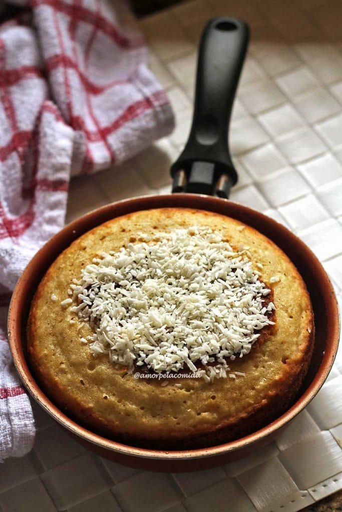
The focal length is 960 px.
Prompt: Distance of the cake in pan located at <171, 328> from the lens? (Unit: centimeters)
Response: 56.8 cm

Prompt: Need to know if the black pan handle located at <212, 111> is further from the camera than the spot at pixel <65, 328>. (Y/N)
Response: Y

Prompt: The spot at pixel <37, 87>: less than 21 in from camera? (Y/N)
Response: N

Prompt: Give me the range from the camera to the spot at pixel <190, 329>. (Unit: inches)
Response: 22.3 in

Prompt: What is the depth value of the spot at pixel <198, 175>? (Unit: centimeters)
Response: 66.1 cm

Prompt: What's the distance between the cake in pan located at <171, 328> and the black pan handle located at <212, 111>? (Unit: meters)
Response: 0.188 m

